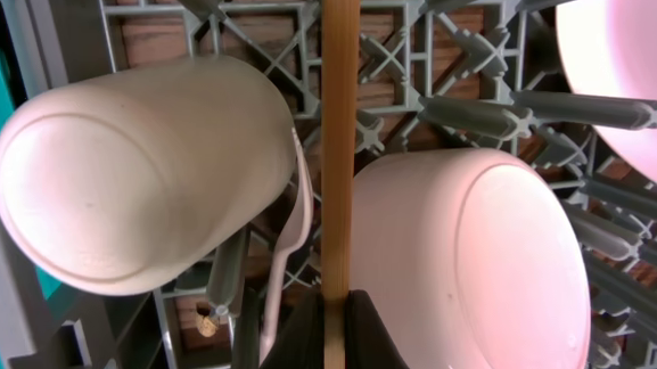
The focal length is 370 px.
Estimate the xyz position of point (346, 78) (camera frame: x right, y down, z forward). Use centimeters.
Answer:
(0.4, -2.1, 7.3)

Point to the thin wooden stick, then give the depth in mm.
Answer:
(338, 142), 77 mm

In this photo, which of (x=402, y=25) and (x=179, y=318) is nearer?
(x=402, y=25)

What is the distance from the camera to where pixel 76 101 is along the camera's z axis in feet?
0.28

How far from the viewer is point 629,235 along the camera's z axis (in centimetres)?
14.5

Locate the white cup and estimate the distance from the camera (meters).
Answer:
(144, 188), 0.089 meters

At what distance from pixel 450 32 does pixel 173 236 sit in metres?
0.16

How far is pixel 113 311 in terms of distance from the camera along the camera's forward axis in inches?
6.24

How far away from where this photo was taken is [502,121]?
123 millimetres

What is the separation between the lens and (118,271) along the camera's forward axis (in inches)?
3.84

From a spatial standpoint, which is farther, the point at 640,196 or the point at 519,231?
the point at 640,196

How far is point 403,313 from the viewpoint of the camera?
11.1cm

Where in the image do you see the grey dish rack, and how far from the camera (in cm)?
(450, 85), 19.3 cm

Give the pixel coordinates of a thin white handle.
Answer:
(274, 292)

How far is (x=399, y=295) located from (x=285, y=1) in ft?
0.45

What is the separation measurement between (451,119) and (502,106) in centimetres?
3.1

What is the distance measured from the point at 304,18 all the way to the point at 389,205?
0.323ft

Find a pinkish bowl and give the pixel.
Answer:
[484, 269]

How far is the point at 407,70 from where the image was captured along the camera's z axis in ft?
0.60

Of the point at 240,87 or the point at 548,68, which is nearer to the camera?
the point at 240,87

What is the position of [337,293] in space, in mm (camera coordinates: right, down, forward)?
(2, 25, 87)

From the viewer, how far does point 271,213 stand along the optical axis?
0.20 metres

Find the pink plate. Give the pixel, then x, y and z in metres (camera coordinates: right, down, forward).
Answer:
(643,75), at (0.139, -0.048, 0.158)
